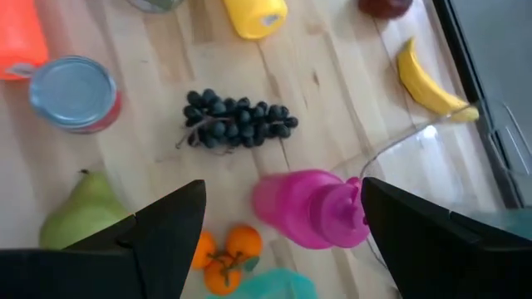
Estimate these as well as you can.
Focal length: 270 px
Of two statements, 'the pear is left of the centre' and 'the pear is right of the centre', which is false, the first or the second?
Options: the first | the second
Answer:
the second
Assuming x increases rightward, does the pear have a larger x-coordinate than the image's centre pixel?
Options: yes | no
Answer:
no
